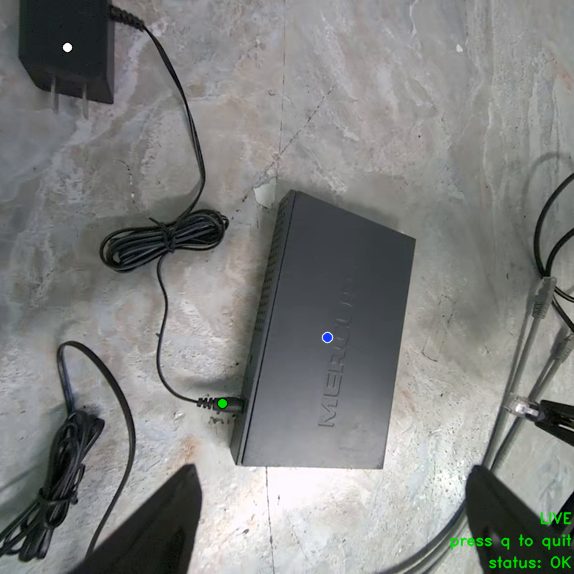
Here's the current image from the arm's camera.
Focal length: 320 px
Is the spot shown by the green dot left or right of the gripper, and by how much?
From here, 6.3 cm to the left.
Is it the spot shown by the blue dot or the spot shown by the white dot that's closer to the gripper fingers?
The answer is the spot shown by the blue dot.
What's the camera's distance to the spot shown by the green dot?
19.0 cm, roughly.
